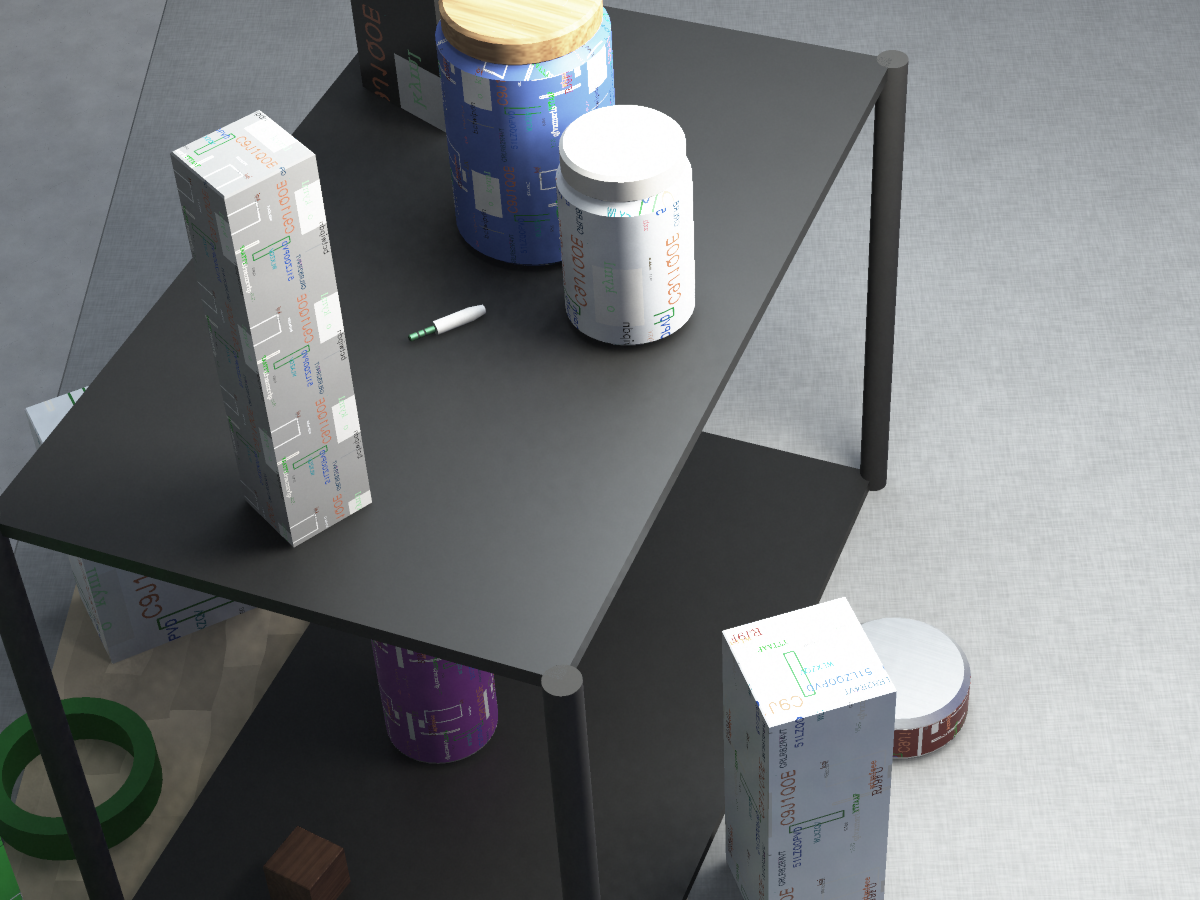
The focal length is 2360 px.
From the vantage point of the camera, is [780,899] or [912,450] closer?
[780,899]

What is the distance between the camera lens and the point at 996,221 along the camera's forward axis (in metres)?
1.712

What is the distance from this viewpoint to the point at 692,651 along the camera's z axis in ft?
4.652

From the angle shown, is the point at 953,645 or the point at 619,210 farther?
the point at 953,645

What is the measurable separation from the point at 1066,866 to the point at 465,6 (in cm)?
57.8

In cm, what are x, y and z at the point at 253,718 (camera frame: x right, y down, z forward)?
(-20.5, 15.9, 139.7)

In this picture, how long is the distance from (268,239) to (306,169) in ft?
0.106

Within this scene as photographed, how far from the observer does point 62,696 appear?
1427 mm

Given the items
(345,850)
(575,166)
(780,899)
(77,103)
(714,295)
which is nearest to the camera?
(575,166)

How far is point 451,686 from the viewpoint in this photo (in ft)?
4.319

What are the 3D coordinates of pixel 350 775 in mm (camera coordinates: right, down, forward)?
(-144, 188, 1362)

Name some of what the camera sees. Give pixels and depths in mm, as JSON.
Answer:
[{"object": "plug", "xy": [450, 322], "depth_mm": 1147}, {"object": "jar", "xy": [626, 225], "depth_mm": 1078}]

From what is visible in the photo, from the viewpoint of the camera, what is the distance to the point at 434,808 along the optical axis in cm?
134.2

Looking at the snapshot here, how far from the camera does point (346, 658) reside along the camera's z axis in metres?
1.427

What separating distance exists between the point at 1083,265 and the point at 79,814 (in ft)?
2.717

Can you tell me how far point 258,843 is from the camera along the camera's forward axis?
1.330 meters

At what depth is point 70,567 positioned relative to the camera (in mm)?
1505

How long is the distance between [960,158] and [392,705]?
0.684m
